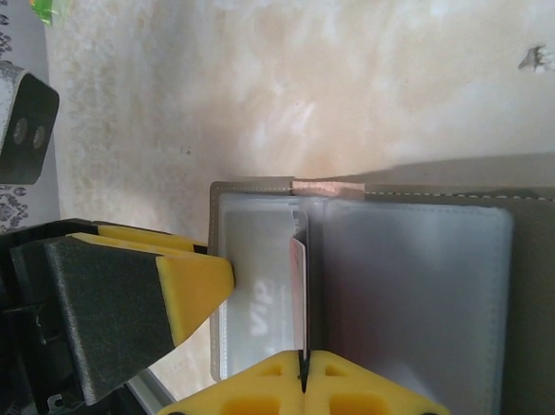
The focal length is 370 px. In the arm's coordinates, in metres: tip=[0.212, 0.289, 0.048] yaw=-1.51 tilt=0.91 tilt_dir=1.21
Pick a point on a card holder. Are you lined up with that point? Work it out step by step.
Card holder: at (545, 314)
Where the gripper would land if lowered straight down: (383, 338)
Gap right in the picture: about 0.041 m
Gap up in the picture: about 0.018 m
Picture right, in the arm's axes = (cos(yaw), sin(yaw)) = (cos(-1.51), sin(-1.51)) = (0.061, -0.998)
Picture up, in the arm's axes = (-sin(yaw), cos(yaw)) = (0.998, 0.061)
Move = gap right * picture right + gap up * picture up = 0.041 * (0.061, -0.998) + 0.018 * (0.998, 0.061) = (0.020, -0.040) m
New position = tip + move = (0.212, 0.289) + (0.020, -0.040) = (0.232, 0.249) m
Distance to move = sqrt(0.020^2 + (-0.040)^2) = 0.045 m
Lined up (within 0.02 m)? 0.045 >= 0.02, so no
